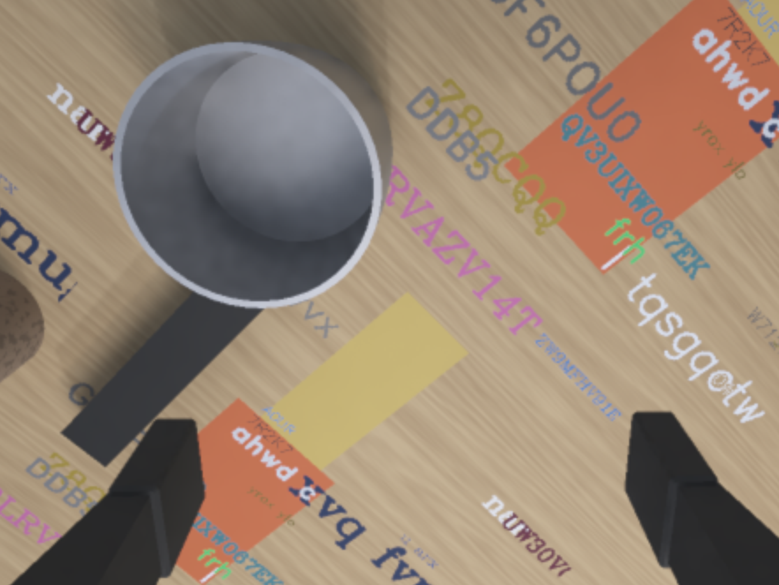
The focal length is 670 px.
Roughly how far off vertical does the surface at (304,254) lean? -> 4°
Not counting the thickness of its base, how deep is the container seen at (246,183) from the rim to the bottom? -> 3.7cm
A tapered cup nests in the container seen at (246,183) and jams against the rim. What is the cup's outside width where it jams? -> 5.5cm
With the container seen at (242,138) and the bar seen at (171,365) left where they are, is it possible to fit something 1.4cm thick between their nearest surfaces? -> no
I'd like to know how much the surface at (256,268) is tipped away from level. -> 88°
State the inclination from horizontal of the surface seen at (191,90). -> 86°
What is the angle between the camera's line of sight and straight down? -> 24°
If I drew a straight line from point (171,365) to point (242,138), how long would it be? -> 7.0cm
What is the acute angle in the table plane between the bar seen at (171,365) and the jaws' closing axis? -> 45°
